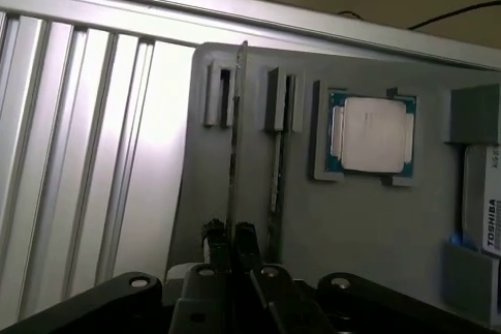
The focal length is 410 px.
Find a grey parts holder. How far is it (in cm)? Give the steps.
Pixel: (368, 226)
Edges: (186, 152), (460, 188)
Size in pixels = √((460 − 186)² + (188 − 152)²) = 276 px
Physical size ≈ 16.5 cm
Depth = focal length × physical size ÷ size in pixels = 410 × 16.5 ÷ 276 = 24.5 cm
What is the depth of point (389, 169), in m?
0.226
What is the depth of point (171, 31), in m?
0.245
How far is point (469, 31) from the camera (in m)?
1.199
